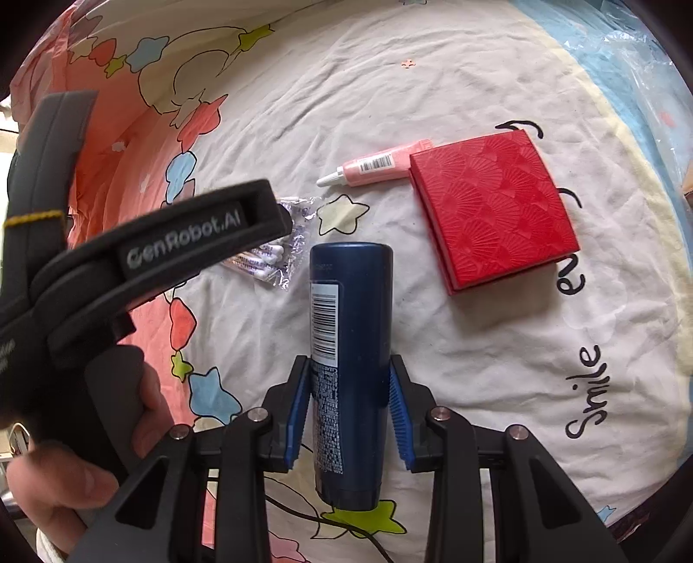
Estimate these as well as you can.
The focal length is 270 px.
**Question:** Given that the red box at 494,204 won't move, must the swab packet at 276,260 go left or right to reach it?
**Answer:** Right.

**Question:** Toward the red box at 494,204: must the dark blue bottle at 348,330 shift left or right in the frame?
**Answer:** Right.

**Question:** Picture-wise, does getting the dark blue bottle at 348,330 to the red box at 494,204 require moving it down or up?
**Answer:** Up.

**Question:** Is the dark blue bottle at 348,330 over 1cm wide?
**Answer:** Yep.

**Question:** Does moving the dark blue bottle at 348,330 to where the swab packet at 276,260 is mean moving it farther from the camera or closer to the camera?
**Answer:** Farther.

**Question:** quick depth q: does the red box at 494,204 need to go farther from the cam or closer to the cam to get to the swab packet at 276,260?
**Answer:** Farther.

